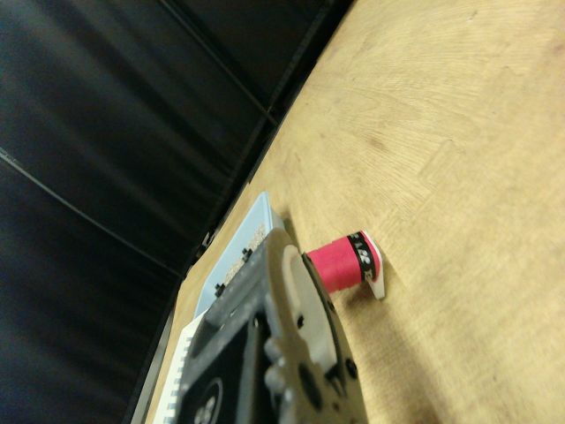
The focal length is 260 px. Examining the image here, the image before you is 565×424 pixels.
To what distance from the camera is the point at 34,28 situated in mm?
607

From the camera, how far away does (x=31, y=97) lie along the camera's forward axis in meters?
0.654

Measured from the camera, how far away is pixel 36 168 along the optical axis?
696 mm

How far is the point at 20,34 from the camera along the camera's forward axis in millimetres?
610

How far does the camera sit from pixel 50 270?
728mm

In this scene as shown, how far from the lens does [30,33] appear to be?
610 mm

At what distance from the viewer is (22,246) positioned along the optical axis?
70.7cm
